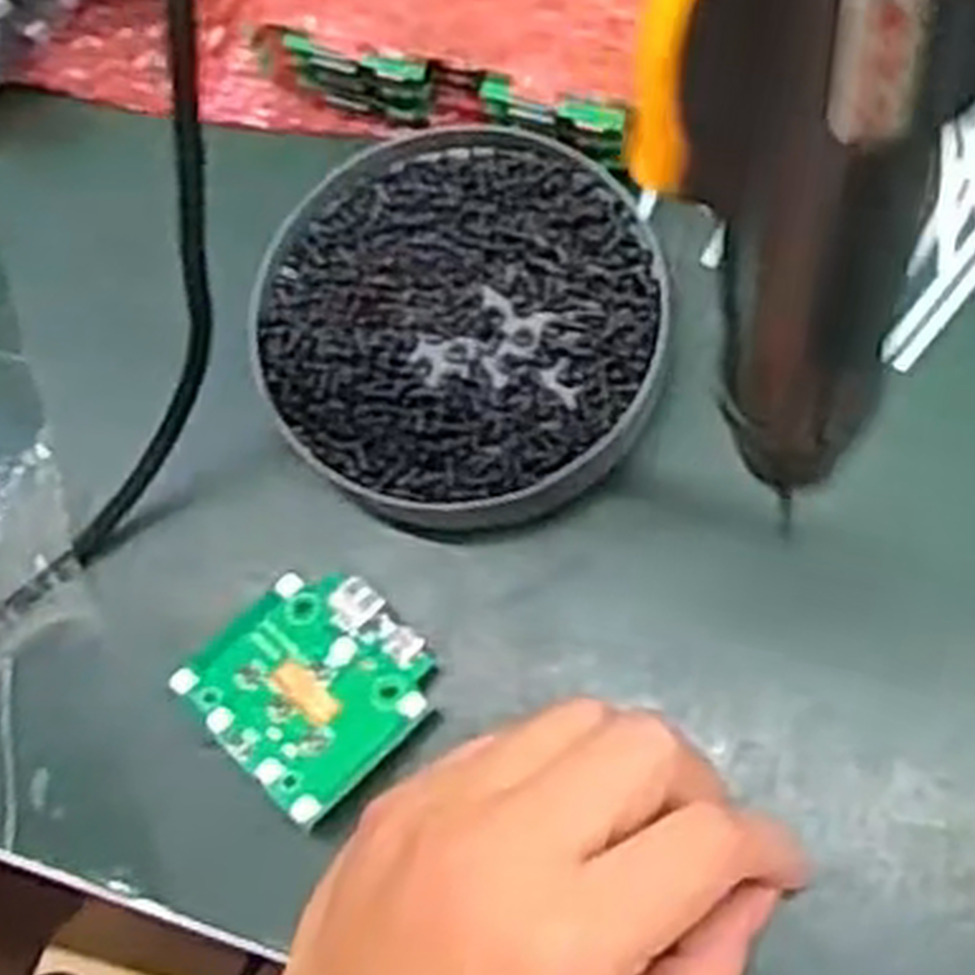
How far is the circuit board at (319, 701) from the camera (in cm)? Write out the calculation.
Edge pixels: (233, 763), (397, 614)
True size ≈ 5.8 cm
Size in pixels = √((397 − 233)² + (763 − 614)²) = 222 px
Focal length ≈ 1520 px
Depth = focal length × true size / size in pixels = 1520 × 5.8 / 222 = 39.7 cm
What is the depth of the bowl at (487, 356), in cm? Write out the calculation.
Edge pixels: (251, 329), (671, 329)
True size ≈ 11.8 cm
Size in pixels = 671 − 251 = 420 px
Depth = focal length × true size / size in pixels = 1520 × 11.8 / 420 = 42.7 cm
